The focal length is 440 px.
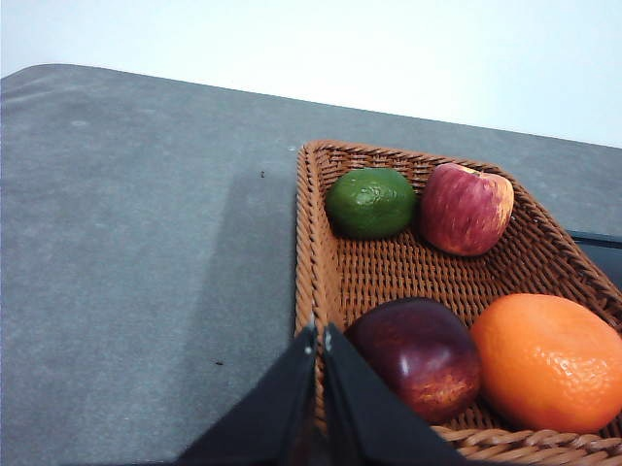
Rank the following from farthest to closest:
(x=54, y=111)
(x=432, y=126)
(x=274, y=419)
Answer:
(x=432, y=126), (x=54, y=111), (x=274, y=419)

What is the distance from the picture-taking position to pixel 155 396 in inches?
9.13

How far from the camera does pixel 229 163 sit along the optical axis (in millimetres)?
477

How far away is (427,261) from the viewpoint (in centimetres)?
36.1

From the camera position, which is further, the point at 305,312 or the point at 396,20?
the point at 396,20

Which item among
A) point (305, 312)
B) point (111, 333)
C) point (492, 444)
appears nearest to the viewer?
point (492, 444)

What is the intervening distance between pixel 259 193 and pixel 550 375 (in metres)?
0.301

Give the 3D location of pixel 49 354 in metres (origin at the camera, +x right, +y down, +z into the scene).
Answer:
(-0.150, 0.067, 0.242)

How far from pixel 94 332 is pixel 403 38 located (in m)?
0.597

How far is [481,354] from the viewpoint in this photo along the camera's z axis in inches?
8.89

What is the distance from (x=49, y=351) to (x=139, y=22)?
0.562m

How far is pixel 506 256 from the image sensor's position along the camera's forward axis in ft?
1.172

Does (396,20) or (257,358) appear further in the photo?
(396,20)

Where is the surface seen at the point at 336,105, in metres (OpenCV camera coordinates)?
(0.022, -0.210, 0.727)

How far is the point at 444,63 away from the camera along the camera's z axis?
693 mm

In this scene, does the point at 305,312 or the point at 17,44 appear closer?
the point at 305,312

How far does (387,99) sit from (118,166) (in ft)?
1.471

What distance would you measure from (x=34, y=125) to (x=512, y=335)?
1.661 ft

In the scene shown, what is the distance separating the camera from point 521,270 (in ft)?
1.101

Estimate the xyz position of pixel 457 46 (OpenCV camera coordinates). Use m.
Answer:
(0.204, -0.285, 0.678)

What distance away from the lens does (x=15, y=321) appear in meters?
0.257

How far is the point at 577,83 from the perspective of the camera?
71.5 centimetres

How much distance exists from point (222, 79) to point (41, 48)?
0.879ft
